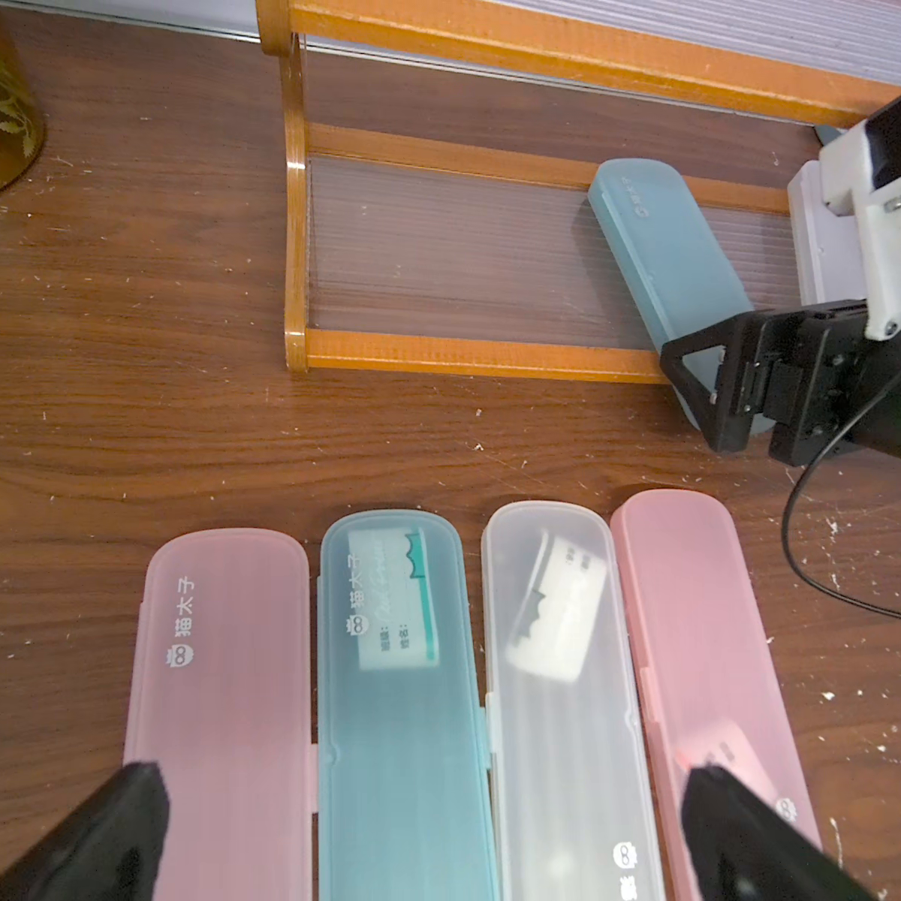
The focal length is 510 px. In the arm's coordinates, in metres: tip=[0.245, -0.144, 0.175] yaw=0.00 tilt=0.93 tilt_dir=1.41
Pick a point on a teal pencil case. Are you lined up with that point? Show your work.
Teal pencil case: at (406, 830)
Where the gripper would land, going straight down: (369, 758)
Error right in the image ≈ 0.017 m
Error up in the image ≈ -0.026 m
Image right, in the arm's axes = (cos(yaw), sin(yaw)) = (cos(0.00), sin(0.00)) = (1.000, 0.000)
Image up, in the arm's axes = (-sin(yaw), cos(yaw)) = (0.000, 1.000)
Move = error right · image right + error up · image up = 0.017 · (1.000, 0.000) + (-0.026) · (0.000, 1.000) = (0.017, -0.026) m
New position = tip + move = (0.245, -0.144) + (0.017, -0.026) = (0.262, -0.170) m
Length of the move = √(0.017² + (-0.026)²) = 0.031 m
Lined up (within 0.02 m)? 0.031 ≥ 0.02, so no
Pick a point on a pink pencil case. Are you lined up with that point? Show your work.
Pink pencil case: at (712, 702)
Where the gripper would land, going straight down: (369, 758)
Error right in the image ≈ 0.174 m
Error up in the image ≈ 0.024 m
Image right, in the arm's axes = (cos(yaw), sin(yaw)) = (cos(0.00), sin(0.00)) = (1.000, 0.000)
Image up, in the arm's axes = (-sin(yaw), cos(yaw)) = (0.000, 1.000)
Move = error right · image right + error up · image up = 0.174 · (1.000, 0.000) + 0.024 · (0.000, 1.000) = (0.174, 0.024) m
New position = tip + move = (0.245, -0.144) + (0.174, 0.024) = (0.419, -0.120) m
Length of the move = √(0.174² + 0.024²) = 0.176 m
Lined up (within 0.02 m)? 0.176 ≥ 0.02, so no
